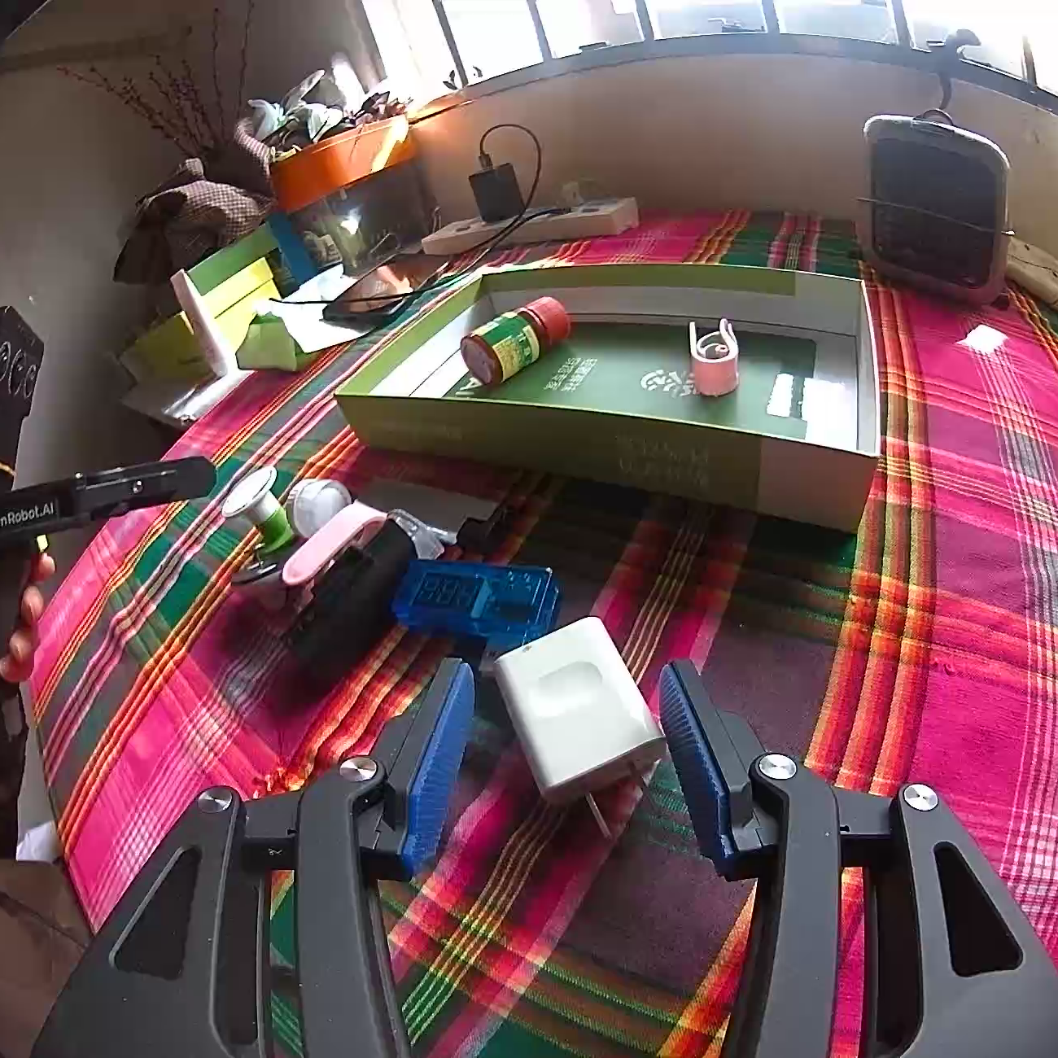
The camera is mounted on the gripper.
Horizontally in the photo, is the path from the green spool near (264, 509) to the power strip near (533, 225) to the right or to the left? -> right
If you use the pink clip near (714, 363) as a reference, is the green spool near (264, 509) on the left or the right in the photo? -> left
Say right or left: which way should the black block near (346, 603) move to be centred horizontally in this photo? -> right
To place the white charger near (574, 709) at the black block near (346, 603), which direction across the image would it travel, left or right? -> left
Which side of the black block near (346, 603) is the red-capped bottle near (514, 338) on in the image, left or right? -> right
Toward the blue display module near (476, 599): must the green spool near (264, 509) shift left or right in the frame? -> right
To reach the power strip near (533, 225) in this image, which way should the green spool near (264, 509) go vertically? -> up
In comparison to the power strip near (533, 225), how is the red-capped bottle near (514, 338) placed relative to the camera: closer or farther? -> closer
